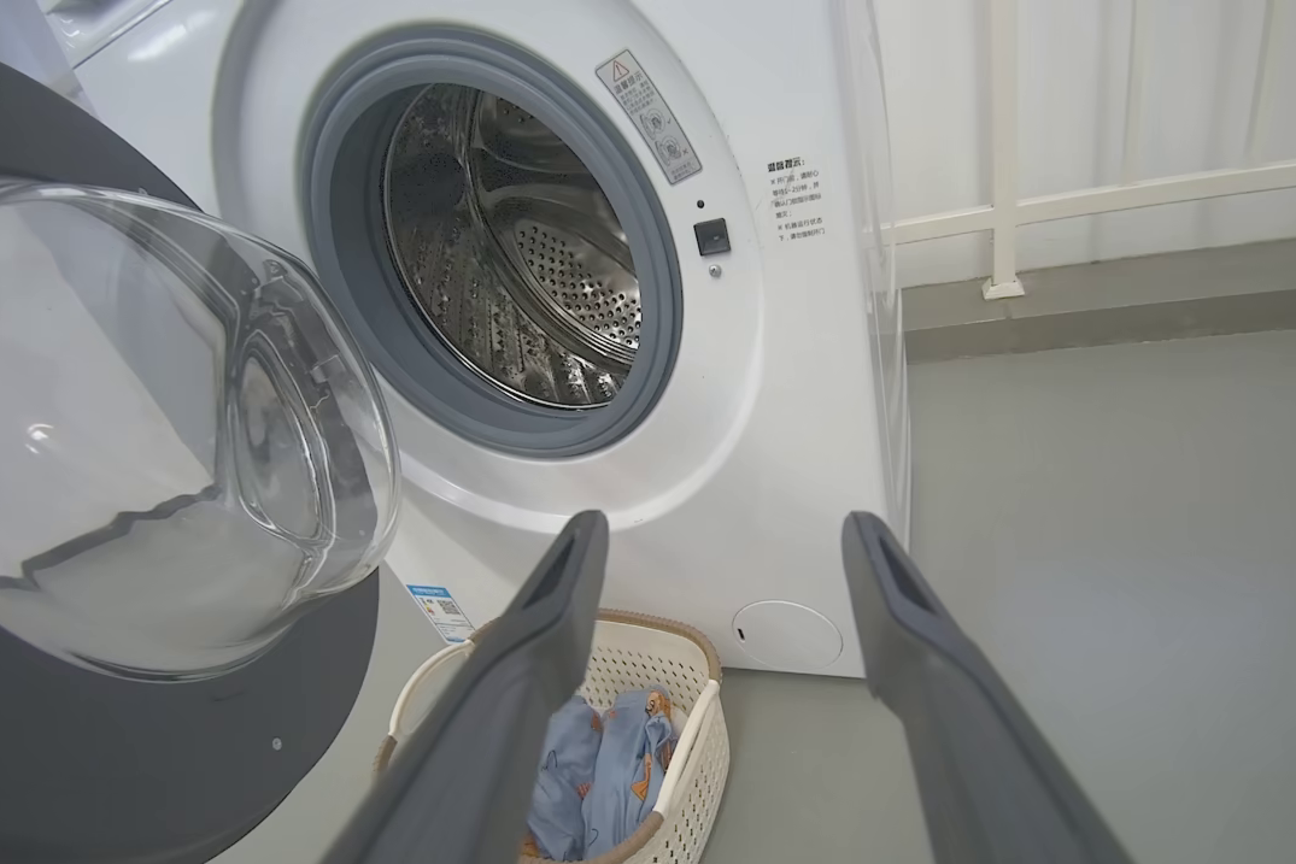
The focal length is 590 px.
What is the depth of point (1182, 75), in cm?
78.7
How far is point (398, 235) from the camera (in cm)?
51.6
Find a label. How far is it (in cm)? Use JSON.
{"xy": [623, 74], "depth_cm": 33.1}
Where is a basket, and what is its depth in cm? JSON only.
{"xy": [650, 652], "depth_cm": 54.0}
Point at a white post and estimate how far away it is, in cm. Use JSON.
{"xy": [1003, 287], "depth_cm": 99.3}
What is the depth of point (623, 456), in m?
0.50
